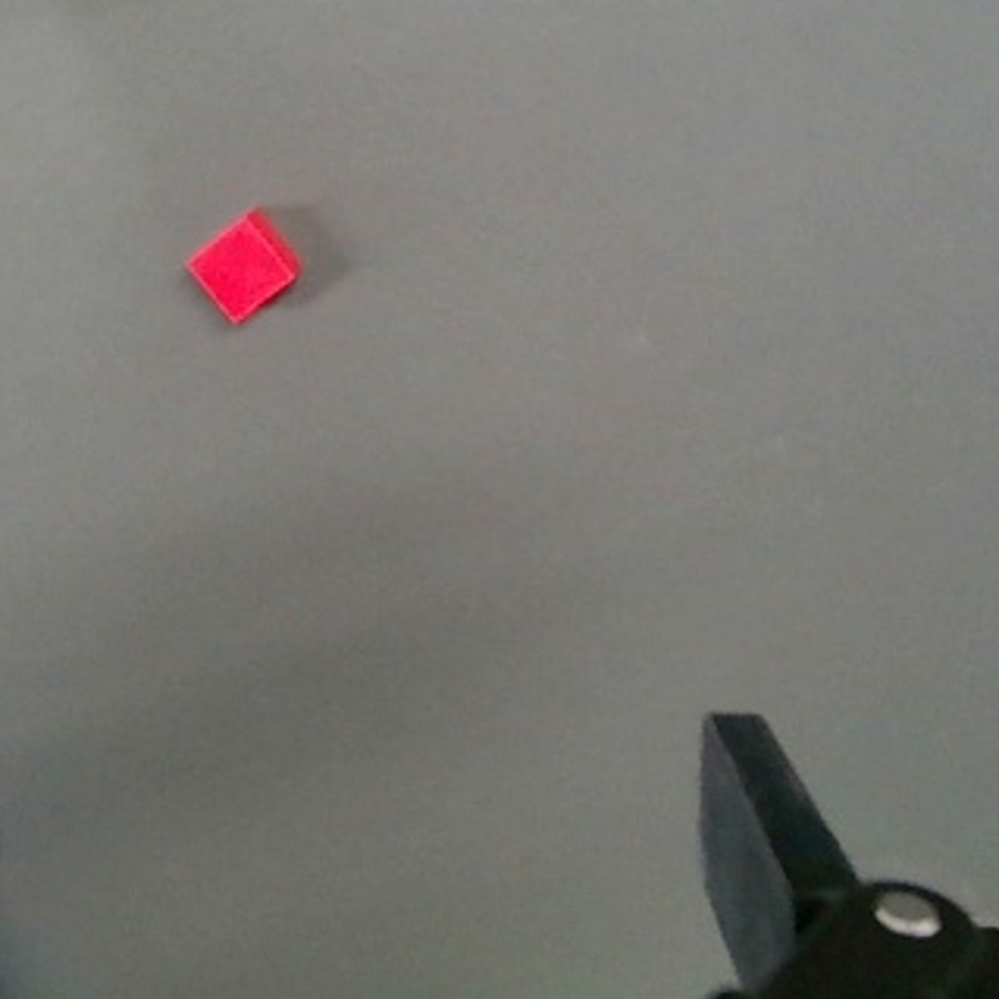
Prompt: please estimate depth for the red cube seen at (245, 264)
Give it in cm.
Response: Seen from the camera, the red cube seen at (245, 264) lies at a depth of 57.1 cm.

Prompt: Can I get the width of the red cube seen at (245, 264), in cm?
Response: The red cube seen at (245, 264) has a width of 4.3 cm.

